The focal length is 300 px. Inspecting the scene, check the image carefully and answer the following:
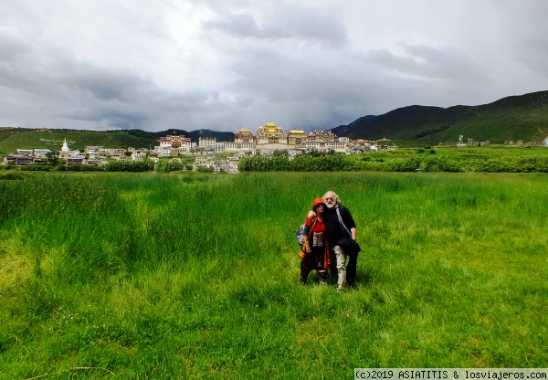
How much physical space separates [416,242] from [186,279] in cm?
502

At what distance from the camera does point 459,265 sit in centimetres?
515

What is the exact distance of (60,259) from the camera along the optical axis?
460 centimetres

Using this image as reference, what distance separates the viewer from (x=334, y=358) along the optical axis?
2766 mm

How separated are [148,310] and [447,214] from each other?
880cm

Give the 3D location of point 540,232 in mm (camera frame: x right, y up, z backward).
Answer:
(6440, -1027, -7254)

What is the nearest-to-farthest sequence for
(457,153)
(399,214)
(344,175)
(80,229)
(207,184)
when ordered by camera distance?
(80,229), (399,214), (207,184), (344,175), (457,153)

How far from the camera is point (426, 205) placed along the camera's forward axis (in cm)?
1027

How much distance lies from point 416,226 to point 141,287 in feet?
22.4

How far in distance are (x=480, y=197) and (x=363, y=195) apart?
460 cm

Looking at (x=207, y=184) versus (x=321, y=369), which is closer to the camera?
(x=321, y=369)

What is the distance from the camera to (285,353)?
2.84 meters

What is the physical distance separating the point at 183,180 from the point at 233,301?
14312mm

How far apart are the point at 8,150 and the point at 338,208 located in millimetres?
92776

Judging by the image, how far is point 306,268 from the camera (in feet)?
14.3

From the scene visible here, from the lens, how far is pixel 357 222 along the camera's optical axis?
821 centimetres

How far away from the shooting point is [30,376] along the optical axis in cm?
253

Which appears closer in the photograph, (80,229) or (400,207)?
(80,229)

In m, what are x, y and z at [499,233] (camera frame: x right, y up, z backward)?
(5.47, -1.06, -7.29)

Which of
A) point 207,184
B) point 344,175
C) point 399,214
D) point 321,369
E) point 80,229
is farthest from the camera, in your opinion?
point 344,175

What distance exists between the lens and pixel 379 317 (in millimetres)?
3490

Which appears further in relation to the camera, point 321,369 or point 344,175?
point 344,175

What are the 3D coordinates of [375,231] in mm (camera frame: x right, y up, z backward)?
(2545, -1039, -7496)
